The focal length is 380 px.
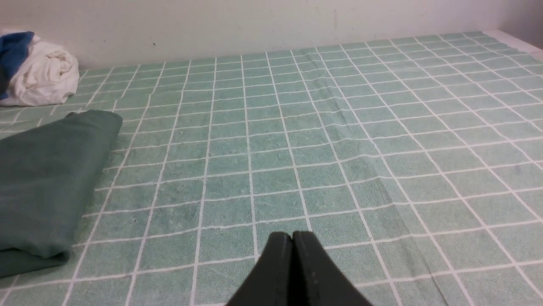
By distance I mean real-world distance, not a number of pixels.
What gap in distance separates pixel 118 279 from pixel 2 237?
9.2cm

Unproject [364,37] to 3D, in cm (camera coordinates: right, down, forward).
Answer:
(17.1, -24.6, 77.6)

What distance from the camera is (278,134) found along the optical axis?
0.493 meters

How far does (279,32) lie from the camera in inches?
29.54

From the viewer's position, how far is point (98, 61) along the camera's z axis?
74.4cm

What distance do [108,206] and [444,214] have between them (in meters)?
0.325

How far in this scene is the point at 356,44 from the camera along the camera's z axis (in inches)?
30.37

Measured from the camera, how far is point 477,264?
0.302 meters

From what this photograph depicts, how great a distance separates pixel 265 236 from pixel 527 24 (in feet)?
2.537

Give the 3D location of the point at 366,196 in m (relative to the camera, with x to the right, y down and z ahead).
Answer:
(0.085, 0.036, 0.378)

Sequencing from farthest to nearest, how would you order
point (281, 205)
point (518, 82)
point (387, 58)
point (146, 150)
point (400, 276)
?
point (387, 58) → point (518, 82) → point (146, 150) → point (281, 205) → point (400, 276)

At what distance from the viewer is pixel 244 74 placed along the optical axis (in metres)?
0.681

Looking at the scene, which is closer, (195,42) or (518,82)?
(518,82)

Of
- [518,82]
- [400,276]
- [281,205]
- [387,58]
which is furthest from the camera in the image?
[387,58]

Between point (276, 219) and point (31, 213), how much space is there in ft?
0.687

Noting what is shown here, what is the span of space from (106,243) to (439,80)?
515mm

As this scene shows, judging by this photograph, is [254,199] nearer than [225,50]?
Yes

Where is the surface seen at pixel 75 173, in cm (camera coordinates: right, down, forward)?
(-19.9, 1.3, 37.7)

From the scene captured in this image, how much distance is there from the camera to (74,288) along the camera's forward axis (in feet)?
1.006

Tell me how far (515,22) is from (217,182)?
0.731 metres

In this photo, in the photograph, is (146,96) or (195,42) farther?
(195,42)

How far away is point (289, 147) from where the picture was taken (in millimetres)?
465

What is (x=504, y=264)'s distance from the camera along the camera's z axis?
30.1 centimetres
